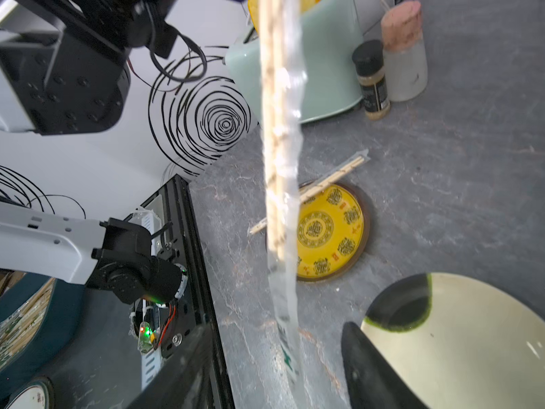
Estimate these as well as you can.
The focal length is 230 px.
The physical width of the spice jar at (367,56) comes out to 3.5 centimeters.
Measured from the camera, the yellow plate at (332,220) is 32.5 centimeters away.
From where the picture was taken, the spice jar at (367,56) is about 31.0 centimeters away.
